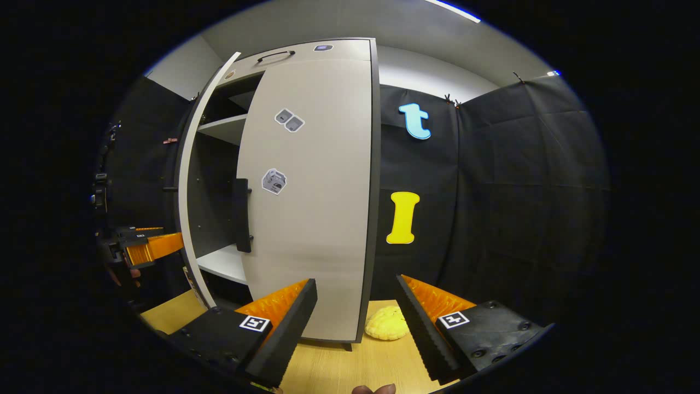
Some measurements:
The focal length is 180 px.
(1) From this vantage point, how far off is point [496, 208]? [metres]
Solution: around 0.648 m
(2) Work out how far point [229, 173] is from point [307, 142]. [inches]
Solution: around 18.5 in
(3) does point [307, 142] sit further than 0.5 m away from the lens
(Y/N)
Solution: N
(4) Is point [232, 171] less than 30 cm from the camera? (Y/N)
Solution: N
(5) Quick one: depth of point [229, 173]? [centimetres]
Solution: around 53.2 cm
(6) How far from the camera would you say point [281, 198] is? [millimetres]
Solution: around 267 mm
